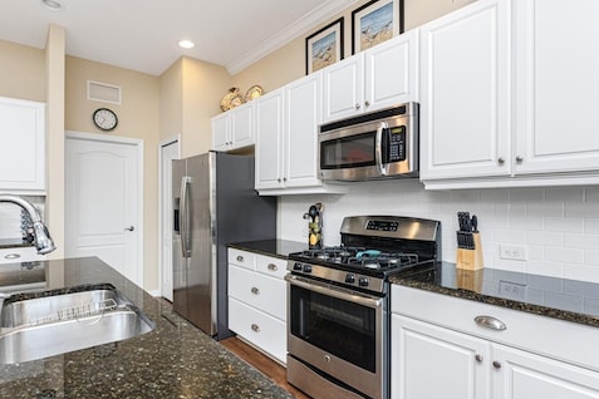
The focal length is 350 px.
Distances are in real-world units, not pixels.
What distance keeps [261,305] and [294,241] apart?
756mm

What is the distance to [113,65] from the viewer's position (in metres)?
4.22

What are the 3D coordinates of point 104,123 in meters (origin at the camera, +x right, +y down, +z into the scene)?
(-2.40, -0.93, 4.14)

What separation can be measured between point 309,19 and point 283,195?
1.61 m

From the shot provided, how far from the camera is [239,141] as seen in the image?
3.51 m

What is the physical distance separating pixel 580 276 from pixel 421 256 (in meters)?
0.76

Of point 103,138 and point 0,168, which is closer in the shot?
point 0,168

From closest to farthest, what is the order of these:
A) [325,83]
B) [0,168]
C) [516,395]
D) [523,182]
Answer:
[516,395], [523,182], [325,83], [0,168]

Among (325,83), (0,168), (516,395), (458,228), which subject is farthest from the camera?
(0,168)

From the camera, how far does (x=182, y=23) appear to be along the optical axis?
10.8ft

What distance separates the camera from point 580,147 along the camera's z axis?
1.56 m

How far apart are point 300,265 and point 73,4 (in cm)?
297

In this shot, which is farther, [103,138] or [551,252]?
[103,138]

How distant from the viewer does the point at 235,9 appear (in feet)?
10.2

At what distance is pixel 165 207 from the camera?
450cm

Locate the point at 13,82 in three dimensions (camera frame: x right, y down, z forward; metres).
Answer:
(-3.03, -1.24, 3.48)

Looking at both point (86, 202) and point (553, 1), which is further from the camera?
point (86, 202)

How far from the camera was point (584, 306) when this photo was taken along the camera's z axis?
1.39 meters

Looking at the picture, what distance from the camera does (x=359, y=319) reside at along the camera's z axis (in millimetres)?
1961

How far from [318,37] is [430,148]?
1.74 m

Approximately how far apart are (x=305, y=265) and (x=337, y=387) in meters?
0.73

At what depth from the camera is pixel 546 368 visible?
1375 mm

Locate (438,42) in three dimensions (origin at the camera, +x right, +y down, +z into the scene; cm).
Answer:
(75, -86, 200)
